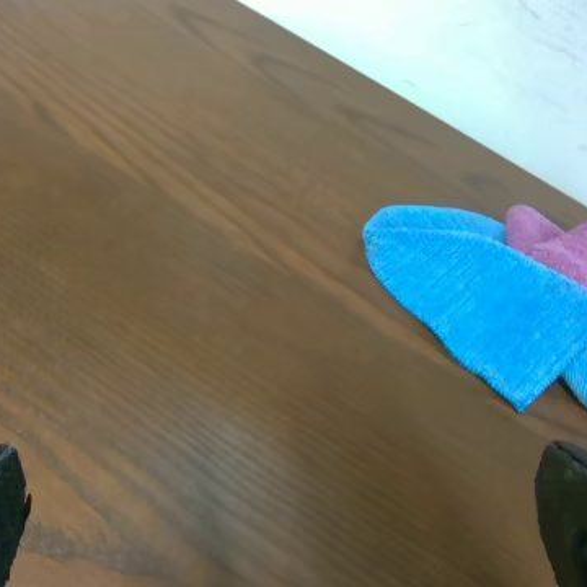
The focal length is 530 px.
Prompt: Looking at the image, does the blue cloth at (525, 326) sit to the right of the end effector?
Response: Yes

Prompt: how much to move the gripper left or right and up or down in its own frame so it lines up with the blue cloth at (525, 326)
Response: 0.162 m right / 0.091 m down.

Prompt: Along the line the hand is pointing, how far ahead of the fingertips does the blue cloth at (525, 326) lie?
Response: 0.230 m forward.

